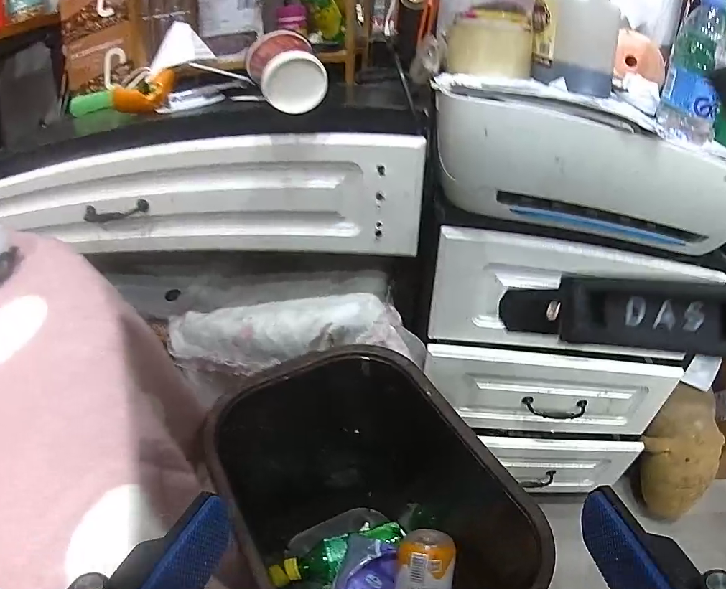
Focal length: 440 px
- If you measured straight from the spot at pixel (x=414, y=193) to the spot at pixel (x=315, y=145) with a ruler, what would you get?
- roughly 120mm
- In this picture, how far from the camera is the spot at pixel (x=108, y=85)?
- roughly 681mm
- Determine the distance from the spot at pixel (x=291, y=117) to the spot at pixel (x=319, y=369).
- roughly 273mm
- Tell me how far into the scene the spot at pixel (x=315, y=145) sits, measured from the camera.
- roughly 456mm
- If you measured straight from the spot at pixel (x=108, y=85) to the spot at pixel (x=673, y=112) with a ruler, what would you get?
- roughly 908mm
